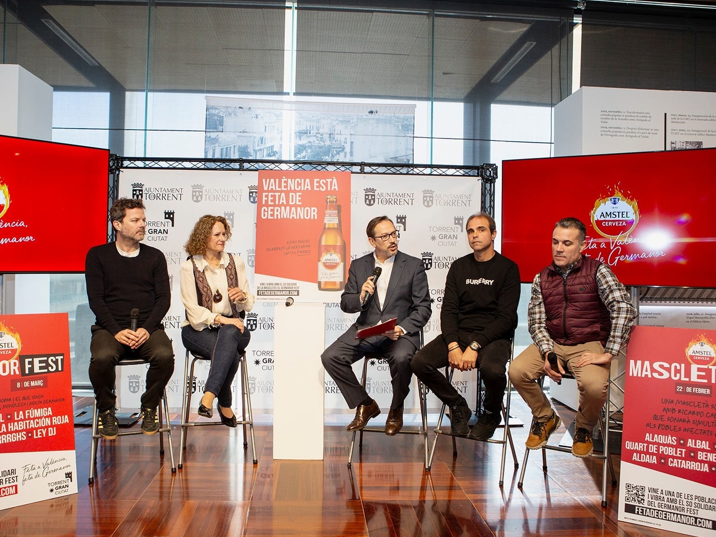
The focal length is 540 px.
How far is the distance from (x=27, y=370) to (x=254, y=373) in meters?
1.81

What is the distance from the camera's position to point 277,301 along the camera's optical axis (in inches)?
160

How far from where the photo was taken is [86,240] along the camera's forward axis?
3713 mm

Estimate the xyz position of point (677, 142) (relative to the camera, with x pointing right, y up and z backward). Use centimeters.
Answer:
(263, 104, -450)

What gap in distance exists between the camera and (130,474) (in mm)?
2807

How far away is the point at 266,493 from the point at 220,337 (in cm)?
94

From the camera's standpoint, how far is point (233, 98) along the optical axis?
484 cm

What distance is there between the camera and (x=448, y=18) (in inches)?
215

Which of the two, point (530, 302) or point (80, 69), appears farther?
point (80, 69)

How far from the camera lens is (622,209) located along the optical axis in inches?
142

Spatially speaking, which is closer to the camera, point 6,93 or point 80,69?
point 6,93

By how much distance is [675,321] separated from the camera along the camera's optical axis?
4.37 m

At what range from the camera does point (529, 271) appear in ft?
12.4

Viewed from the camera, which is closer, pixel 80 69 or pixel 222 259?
pixel 222 259

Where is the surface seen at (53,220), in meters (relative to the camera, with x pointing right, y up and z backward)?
(-2.04, 0.32, -3.58)

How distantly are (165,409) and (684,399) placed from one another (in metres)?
2.59

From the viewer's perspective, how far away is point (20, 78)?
13.2ft

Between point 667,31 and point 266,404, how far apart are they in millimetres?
5388

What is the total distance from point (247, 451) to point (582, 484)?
188 cm

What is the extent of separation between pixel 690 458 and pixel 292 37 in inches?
187

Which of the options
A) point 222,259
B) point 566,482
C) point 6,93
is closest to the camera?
point 566,482

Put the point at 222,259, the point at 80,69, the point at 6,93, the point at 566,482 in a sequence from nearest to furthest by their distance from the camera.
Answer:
the point at 566,482 → the point at 222,259 → the point at 6,93 → the point at 80,69

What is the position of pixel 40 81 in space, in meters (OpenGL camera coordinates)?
(-2.59, 1.53, -4.37)
